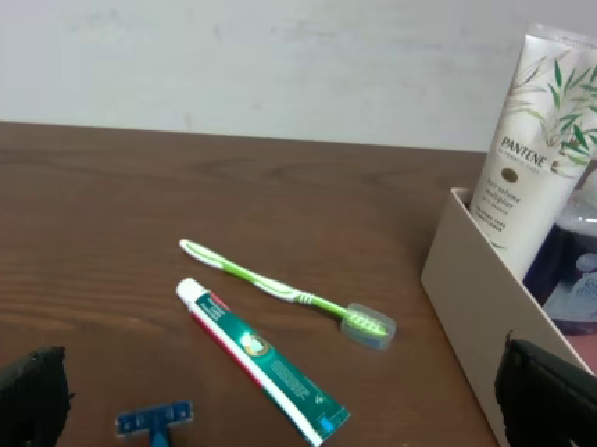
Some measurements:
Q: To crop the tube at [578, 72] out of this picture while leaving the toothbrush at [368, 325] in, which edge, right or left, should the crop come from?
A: right
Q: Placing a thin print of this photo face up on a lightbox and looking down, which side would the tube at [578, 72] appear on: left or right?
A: right
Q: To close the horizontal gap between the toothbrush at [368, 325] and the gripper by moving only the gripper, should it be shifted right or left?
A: right
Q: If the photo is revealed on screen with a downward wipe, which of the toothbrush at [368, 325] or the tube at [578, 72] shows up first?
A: the tube
